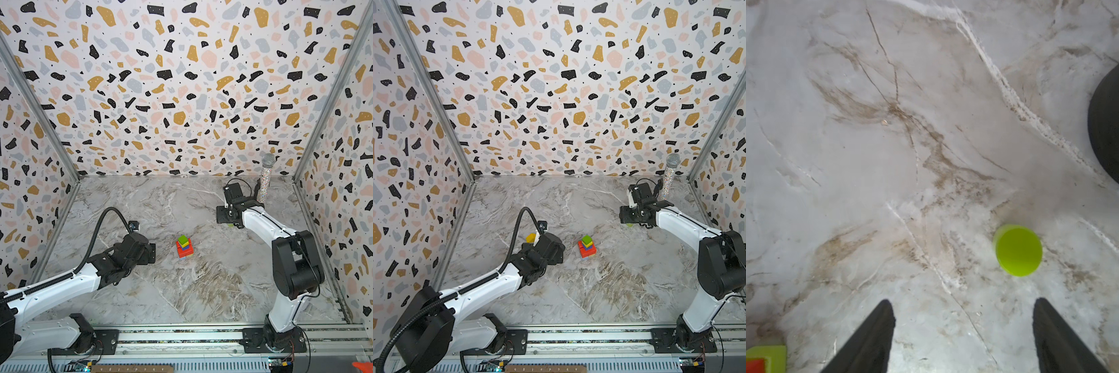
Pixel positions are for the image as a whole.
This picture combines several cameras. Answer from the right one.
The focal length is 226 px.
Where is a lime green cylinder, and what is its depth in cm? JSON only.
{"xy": [1018, 251], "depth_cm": 14.5}
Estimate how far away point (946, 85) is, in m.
0.202
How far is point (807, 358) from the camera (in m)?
0.184
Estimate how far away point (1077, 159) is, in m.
0.185
